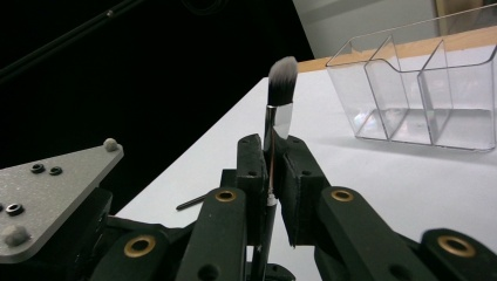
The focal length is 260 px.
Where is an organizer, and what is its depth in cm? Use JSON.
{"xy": [412, 72], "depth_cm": 20.6}
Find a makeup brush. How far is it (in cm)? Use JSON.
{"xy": [284, 72], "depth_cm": 8.4}
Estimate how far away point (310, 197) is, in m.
0.08
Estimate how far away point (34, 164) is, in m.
0.10
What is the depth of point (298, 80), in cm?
53.2
